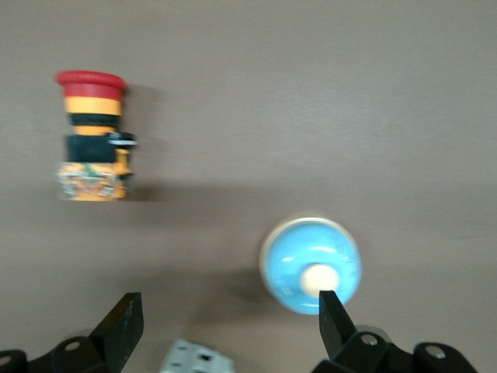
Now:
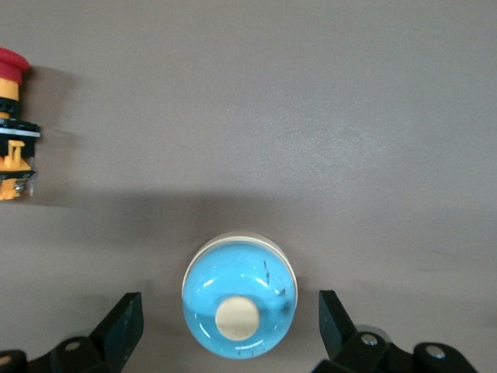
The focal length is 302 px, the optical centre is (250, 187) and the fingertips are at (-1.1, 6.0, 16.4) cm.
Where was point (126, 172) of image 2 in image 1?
[206, 170]
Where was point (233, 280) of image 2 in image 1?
[310, 252]
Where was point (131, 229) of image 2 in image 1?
[214, 217]
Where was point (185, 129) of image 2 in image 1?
[253, 130]
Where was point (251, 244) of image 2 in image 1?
[319, 223]
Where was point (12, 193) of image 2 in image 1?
[122, 192]
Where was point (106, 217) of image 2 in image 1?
[193, 208]
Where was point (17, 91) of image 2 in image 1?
[119, 107]
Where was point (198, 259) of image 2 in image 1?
[277, 238]
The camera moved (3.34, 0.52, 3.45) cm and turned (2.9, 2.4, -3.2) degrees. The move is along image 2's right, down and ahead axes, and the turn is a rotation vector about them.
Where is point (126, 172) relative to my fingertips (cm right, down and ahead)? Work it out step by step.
In image 1: (206, 170)
Lens distortion: small
Without the rotation = (206, 170) rotated by (-2.9, -2.4, 3.2) degrees = (194, 182)
Disparity in x = 194 - 126 = 68 px
Pixels from centre = 194 - 250 = -56 px
Depth = (focal length · move right - pixels from centre · move ahead) / disparity = (302 · 3.34 - (-56) · 3.45) / 68 = (1008.68 - (-193.2)) / 68 = 1201.88 / 68 = 17.7 cm
Right of the camera = (x - centre x) · depth / focal length = (126 - 250) · 17.7 / 302 = -7.3 cm
Down from the camera = (y - centre y) · depth / focal length = (172 - 187) · 17.7 / 302 = -0.9 cm
From the fingertips = (right, down, depth) - fingertips = (-7.3, -0.9, 17.7) - (-1.1, 6.0, 16.4) = (-6.2, -6.9, 1.3) cm
Would the fingertips close on that exact spot? no
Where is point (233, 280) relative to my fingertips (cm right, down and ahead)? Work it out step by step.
In image 1: (310, 252)
Lens distortion: small
Without the rotation = (310, 252) rotated by (-2.9, -2.4, 3.2) degrees = (293, 271)
Disparity in x = 293 - 233 = 60 px
Pixels from centre = 293 - 250 = 43 px
Depth = (focal length · move right - pixels from centre · move ahead) / disparity = (302 · 3.34 - 43 · 3.45) / 60 = (1008.68 - 148.35) / 60 = 860.33 / 60 = 14.3 cm
Right of the camera = (x - centre x) · depth / focal length = (233 - 250) · 14.3 / 302 = -0.8 cm
Down from the camera = (y - centre y) · depth / focal length = (280 - 187) · 14.3 / 302 = 4.4 cm
From the fingertips = (right, down, depth) - fingertips = (-0.8, 4.4, 14.3) - (-1.1, 6.0, 16.4) = (0.3, -1.6, -2.1) cm
Would the fingertips close on that exact spot? maybe
